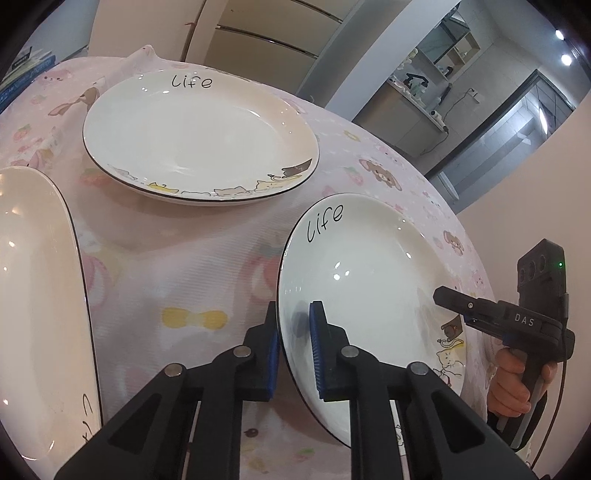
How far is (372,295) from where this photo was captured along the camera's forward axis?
171 mm

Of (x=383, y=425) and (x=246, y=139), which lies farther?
(x=246, y=139)

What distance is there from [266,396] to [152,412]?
39 millimetres

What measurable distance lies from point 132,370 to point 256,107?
257 mm

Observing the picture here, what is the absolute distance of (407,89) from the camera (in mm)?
1115

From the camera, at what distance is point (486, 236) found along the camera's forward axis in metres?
0.50

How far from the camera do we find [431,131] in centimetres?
143.8

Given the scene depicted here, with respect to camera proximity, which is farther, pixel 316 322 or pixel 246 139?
pixel 246 139

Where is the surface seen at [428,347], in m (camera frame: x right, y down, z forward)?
(0.123, 0.091, 0.170)

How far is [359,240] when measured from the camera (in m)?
0.19

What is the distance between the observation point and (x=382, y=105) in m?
1.22

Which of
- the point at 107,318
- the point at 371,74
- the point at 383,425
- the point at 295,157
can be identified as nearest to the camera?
the point at 383,425

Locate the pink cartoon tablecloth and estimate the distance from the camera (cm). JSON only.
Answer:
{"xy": [177, 266], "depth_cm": 11.3}

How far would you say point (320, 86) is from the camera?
1219 mm

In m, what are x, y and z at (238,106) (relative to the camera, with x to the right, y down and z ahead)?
(-0.064, -0.162, 0.214)

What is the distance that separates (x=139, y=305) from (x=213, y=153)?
0.13 m

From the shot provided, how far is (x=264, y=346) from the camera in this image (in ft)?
0.27

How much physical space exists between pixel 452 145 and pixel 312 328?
2.18 meters

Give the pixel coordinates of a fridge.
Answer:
[266, 33]

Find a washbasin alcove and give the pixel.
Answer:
(417, 99)
